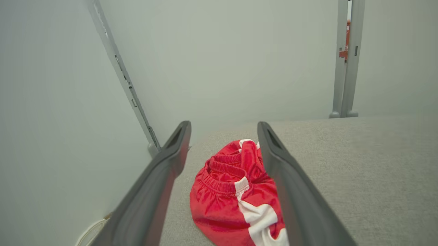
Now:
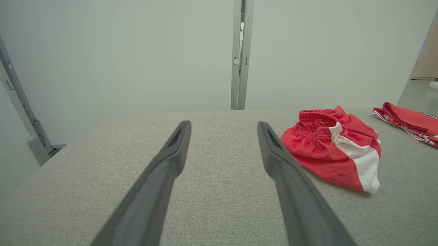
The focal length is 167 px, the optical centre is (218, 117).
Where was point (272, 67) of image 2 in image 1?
[395, 52]
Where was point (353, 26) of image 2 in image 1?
out of view
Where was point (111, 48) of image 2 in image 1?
[202, 59]
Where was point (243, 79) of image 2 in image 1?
[351, 72]
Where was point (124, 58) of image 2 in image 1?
[213, 68]
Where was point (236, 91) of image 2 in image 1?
[341, 89]
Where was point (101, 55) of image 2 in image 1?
[194, 67]
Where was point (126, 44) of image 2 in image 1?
[216, 53]
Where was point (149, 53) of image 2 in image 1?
[237, 59]
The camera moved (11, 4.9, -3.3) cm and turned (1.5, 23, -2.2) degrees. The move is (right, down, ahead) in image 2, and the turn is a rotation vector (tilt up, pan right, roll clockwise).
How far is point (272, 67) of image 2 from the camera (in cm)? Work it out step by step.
In image 1: (395, 52)
Lens distortion: too large to triangulate
Depth by eye ≈ 79.7 cm
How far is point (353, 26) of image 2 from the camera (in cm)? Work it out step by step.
In image 1: out of view, so can't triangulate
Depth by eye ≈ 74.1 cm
